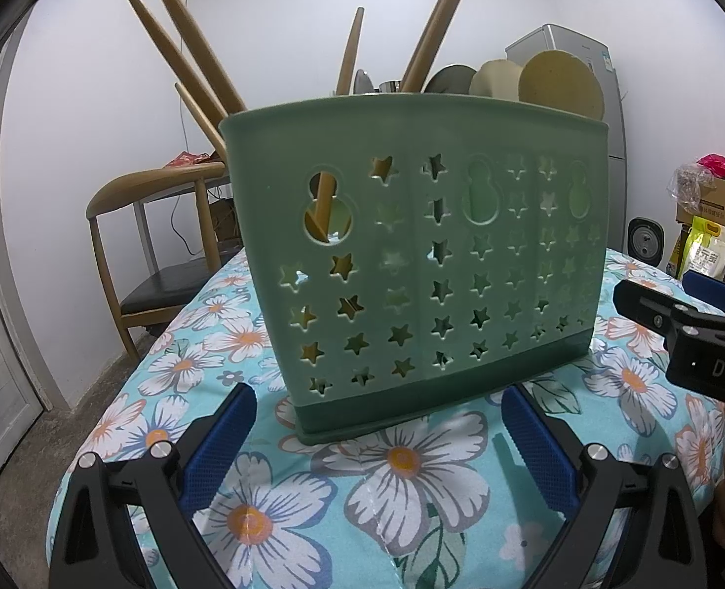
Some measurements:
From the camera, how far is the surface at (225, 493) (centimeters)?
About 9.6 cm.

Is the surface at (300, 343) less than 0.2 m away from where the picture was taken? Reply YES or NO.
YES.

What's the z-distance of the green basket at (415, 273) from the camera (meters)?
About 0.112 m.

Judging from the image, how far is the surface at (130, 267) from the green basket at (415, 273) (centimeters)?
About 199.1 cm.

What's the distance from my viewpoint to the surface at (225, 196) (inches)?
About 67.5 in.

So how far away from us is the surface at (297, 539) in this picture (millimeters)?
About 78 mm.

